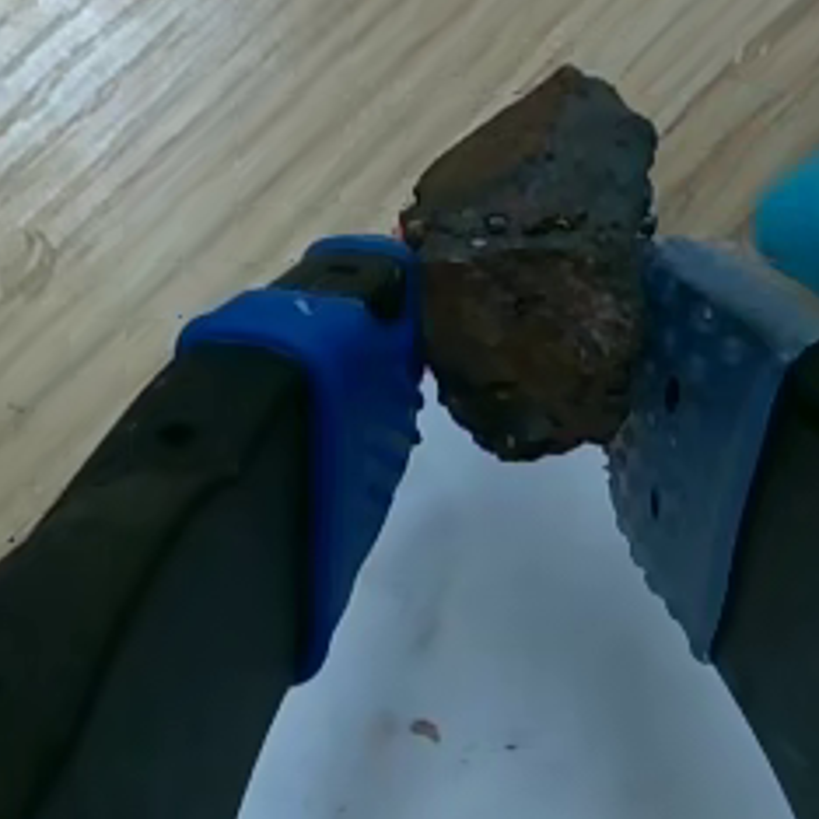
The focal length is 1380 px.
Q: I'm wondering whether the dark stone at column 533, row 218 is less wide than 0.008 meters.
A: no
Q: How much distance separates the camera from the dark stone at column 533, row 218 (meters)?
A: 0.114
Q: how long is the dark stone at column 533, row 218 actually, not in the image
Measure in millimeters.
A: 34
